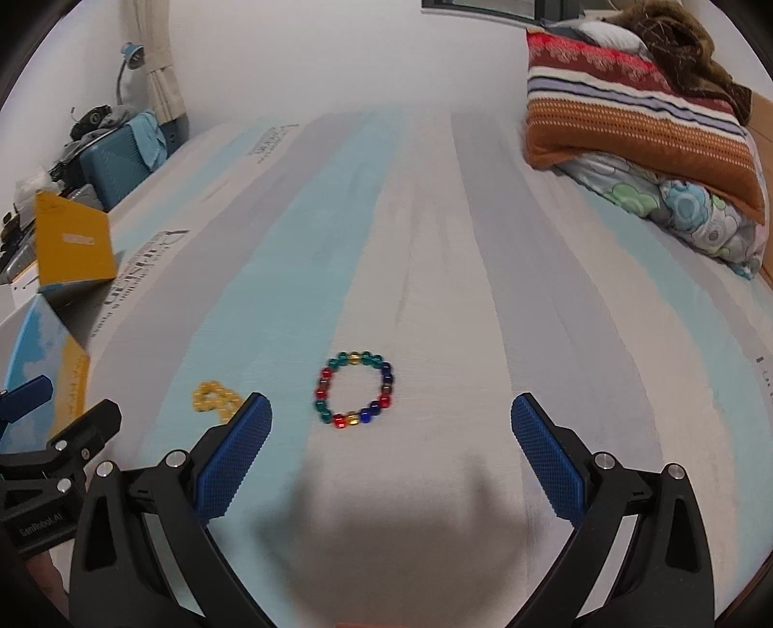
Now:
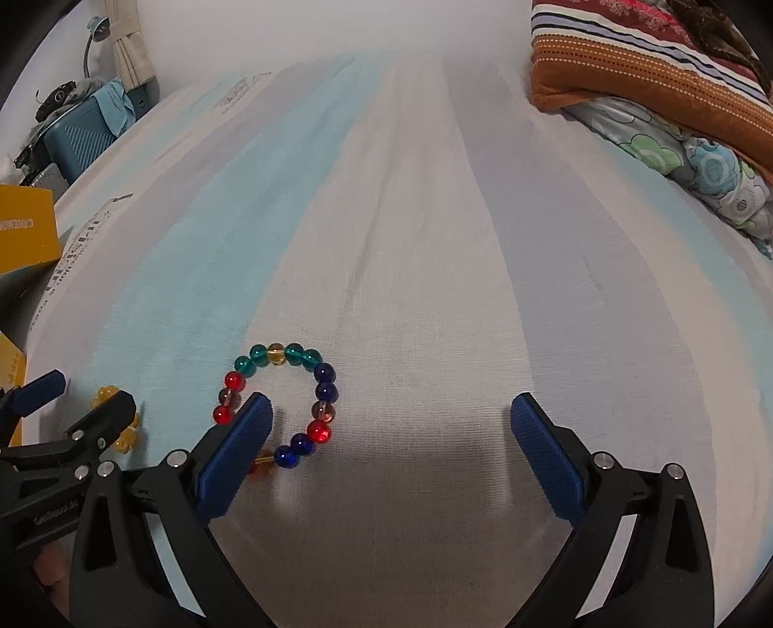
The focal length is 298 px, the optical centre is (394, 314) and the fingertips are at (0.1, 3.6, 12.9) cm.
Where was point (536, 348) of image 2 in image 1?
[515, 366]
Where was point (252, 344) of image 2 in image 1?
[336, 351]
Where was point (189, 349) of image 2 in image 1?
[283, 355]
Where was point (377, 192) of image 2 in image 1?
[408, 249]
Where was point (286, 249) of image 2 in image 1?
[348, 291]
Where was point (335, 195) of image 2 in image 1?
[377, 251]
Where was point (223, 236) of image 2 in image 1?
[294, 278]
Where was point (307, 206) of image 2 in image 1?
[357, 259]
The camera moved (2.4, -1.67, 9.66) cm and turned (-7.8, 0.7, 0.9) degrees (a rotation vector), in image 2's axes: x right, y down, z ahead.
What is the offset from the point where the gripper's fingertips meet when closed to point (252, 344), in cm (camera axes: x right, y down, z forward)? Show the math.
Same point in image 1: (336, 351)
Lens distortion: too large to triangulate
Estimated depth ~ 14.5 cm
Right of the camera ~ -7.6 cm
Down from the camera ~ 1.6 cm
From the fingertips = (right, down, depth) - fingertips = (-7.6, 1.6, 14.5) - (0.1, 3.6, 12.9) = (-7.7, -2.0, 1.6) cm
If I closed now, would that point be between the fingertips? no
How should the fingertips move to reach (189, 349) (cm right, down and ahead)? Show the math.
Same point in image 1: (283, 355)
Lens distortion: too large to triangulate
Estimated depth ~ 14.2 cm
Right of the camera ~ -11.9 cm
Down from the camera ~ 2.0 cm
From the fingertips = (right, down, depth) - fingertips = (-11.9, 2.0, 14.2) - (0.1, 3.6, 12.9) = (-12.0, -1.6, 1.3) cm
If I closed now, would that point be between the fingertips? no
